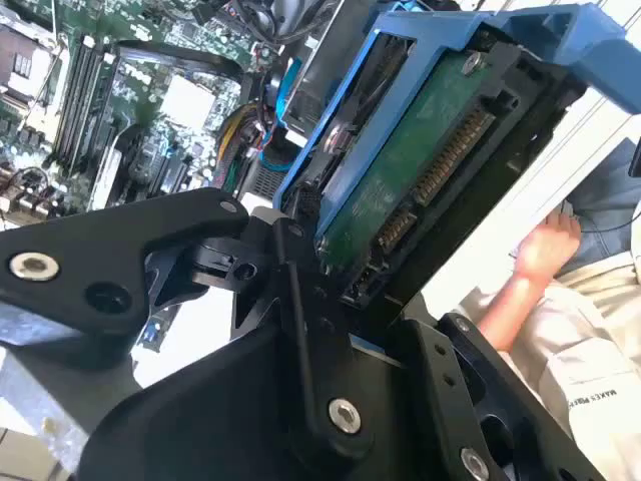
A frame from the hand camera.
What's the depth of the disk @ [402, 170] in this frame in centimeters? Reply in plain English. The camera is 10.3 cm from the disk @ [402, 170].
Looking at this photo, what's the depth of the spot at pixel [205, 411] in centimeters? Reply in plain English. Its depth is about 6.1 cm.
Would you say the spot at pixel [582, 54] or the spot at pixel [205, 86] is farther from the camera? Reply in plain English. The spot at pixel [205, 86], I'd say.
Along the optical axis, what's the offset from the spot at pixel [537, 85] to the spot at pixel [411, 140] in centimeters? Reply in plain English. 2.4 cm.
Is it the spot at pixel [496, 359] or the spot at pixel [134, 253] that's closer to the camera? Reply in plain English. The spot at pixel [134, 253], it seems.
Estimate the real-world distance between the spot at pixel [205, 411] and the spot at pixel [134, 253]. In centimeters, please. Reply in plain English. Around 3.3 cm, point to point.
